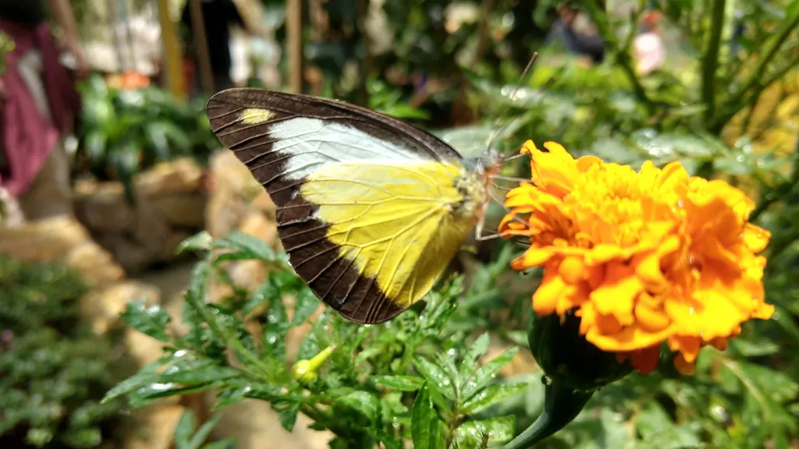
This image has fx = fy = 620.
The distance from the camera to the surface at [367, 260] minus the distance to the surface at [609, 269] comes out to 2.1 in.
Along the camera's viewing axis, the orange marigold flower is 4.8 in out.
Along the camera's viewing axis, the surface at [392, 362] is 6.5 in out.
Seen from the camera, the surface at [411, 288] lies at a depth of 6.7 in.
